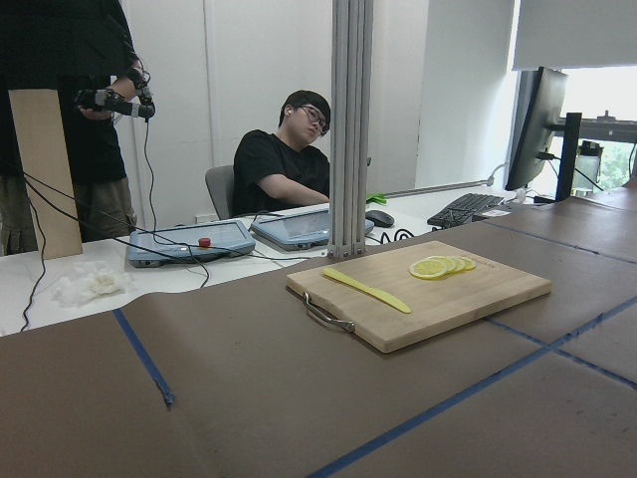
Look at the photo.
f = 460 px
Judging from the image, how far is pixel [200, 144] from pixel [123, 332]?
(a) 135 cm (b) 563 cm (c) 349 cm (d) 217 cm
d
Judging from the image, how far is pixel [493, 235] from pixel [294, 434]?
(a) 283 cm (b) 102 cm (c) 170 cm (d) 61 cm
d
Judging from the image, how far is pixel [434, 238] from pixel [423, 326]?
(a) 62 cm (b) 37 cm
b
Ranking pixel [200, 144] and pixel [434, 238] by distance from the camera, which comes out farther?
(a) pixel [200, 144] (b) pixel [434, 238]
a
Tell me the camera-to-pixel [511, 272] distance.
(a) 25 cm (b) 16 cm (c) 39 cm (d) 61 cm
d
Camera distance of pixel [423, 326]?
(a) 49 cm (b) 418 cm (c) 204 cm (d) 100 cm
a
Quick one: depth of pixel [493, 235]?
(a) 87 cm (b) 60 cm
a
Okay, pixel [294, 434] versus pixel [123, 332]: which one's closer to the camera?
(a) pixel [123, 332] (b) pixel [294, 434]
b
